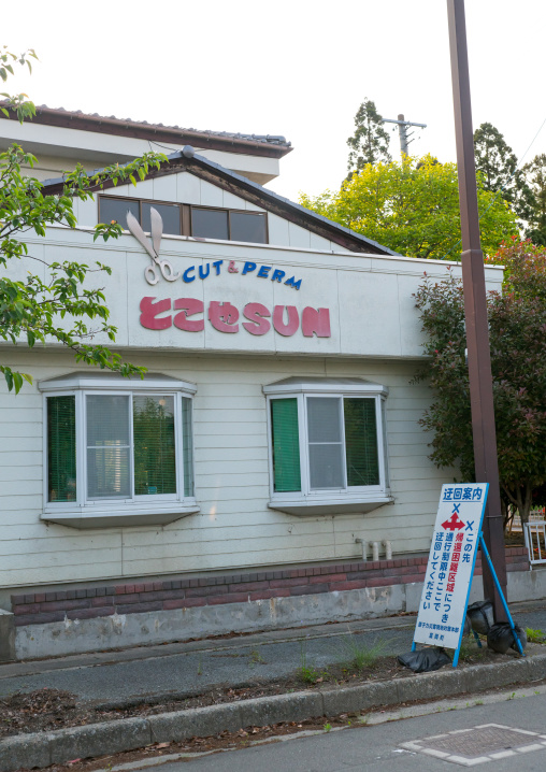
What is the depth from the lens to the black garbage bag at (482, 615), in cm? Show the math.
Edge pixels: (484, 600), (484, 635)
Physical span across the line of sight ≈ 34.7 cm
Span in pixels = 635 − 600 = 35 px
Focal length ≈ 780 px
Depth = focal length × physical span ÷ span in pixels = 780 × 34.7 ÷ 35 = 773.3 cm
